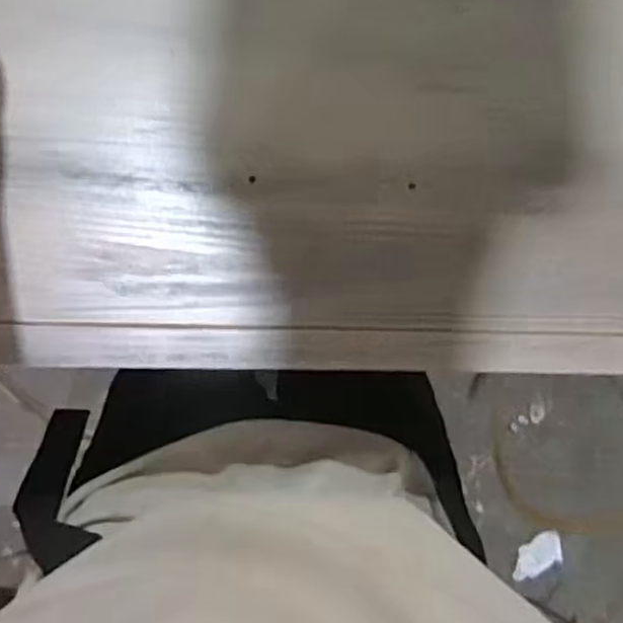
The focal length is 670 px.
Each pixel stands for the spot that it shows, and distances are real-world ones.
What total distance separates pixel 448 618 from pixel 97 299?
250mm

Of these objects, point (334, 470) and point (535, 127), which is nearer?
point (535, 127)

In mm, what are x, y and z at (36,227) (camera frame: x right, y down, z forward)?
(-159, -52, 380)

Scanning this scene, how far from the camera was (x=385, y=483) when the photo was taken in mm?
486

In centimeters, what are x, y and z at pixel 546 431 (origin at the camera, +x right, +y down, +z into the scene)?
(48.9, 23.3, 144.8)

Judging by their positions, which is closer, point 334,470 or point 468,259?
point 468,259

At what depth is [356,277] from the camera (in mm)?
409

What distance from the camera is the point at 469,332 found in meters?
0.430

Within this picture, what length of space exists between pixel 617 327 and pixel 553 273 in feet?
0.179

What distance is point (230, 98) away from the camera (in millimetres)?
363

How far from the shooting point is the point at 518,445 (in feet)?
4.750

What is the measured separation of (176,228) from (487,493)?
4.062ft

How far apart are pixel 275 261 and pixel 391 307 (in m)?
0.080

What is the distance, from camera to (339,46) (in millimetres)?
359

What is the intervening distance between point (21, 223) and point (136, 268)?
70 millimetres

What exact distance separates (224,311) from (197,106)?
0.405 feet

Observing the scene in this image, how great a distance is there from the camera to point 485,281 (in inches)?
16.52

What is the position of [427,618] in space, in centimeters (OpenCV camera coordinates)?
(4.6, 11.9, 28.7)

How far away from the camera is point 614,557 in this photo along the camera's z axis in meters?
1.485

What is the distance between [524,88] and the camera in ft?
1.242
